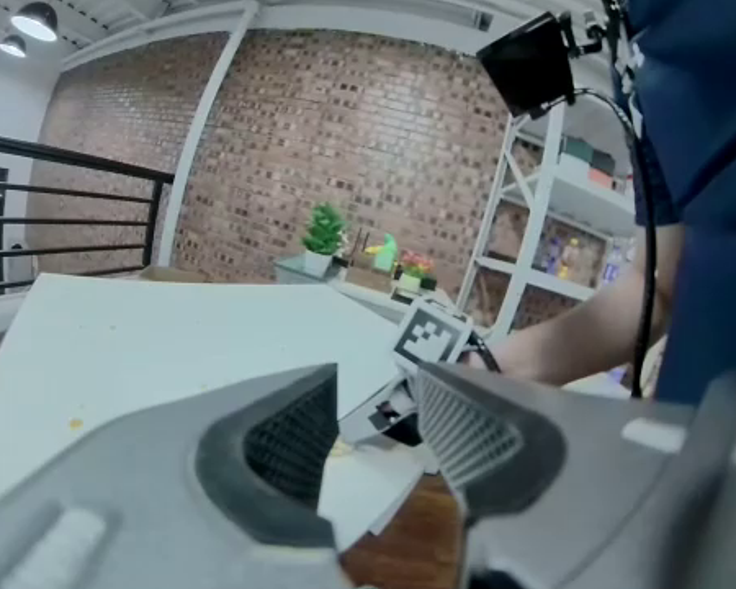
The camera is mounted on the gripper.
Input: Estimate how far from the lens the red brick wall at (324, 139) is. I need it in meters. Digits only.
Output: 1.36
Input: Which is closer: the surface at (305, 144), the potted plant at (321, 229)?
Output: potted plant at (321, 229)
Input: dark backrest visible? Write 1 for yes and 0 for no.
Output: 0
